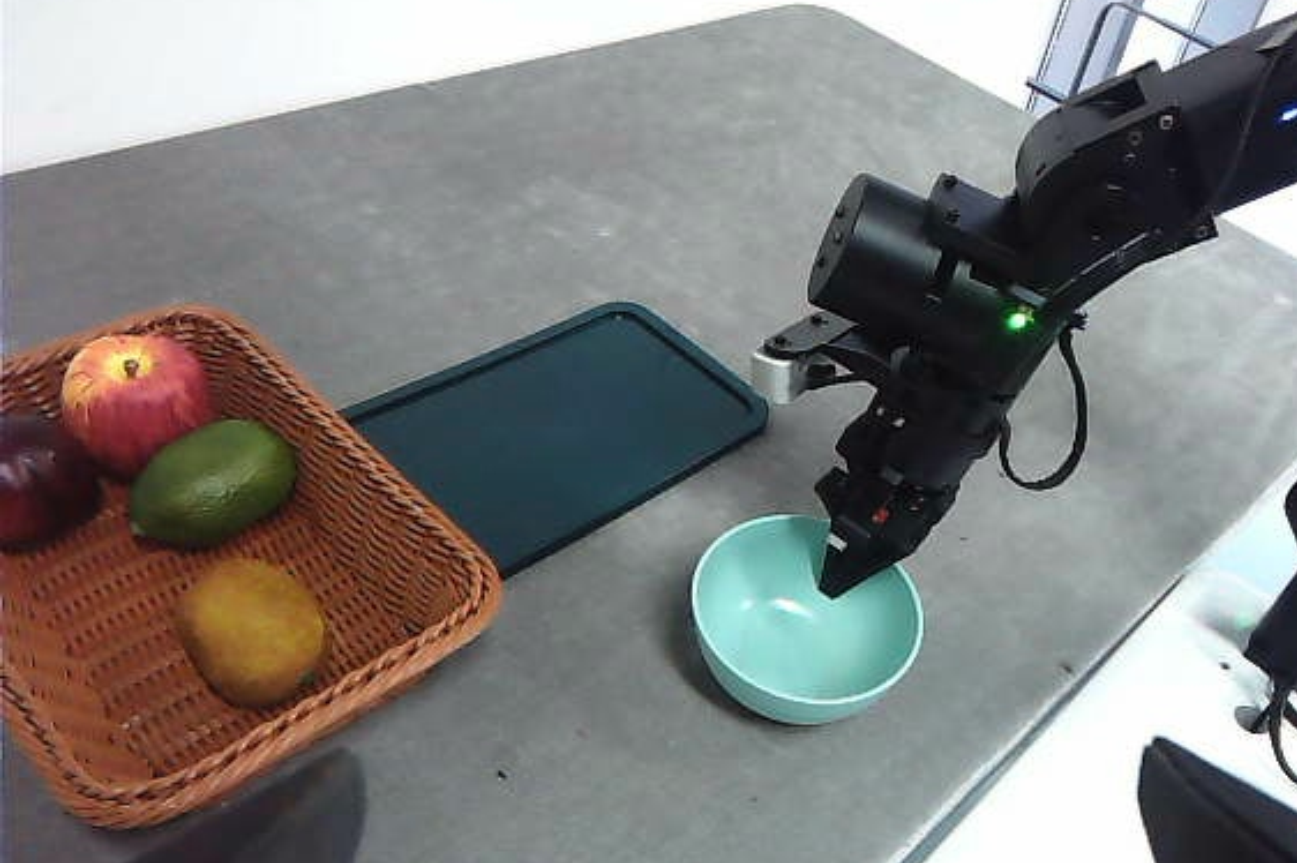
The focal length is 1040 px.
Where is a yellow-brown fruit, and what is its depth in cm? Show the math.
Position in the image: (250, 626)
Edge pixels: (200, 577), (306, 683)
Size in pixels = √((306 − 200)² + (683 − 577)²) = 150 px
Actual size ≈ 6.8 cm
Distance = focal length × actual size ÷ size in pixels = 1040 × 6.8 ÷ 150 = 47.1 cm
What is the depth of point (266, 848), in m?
0.101
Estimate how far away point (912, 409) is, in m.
0.487
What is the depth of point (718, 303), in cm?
80.7
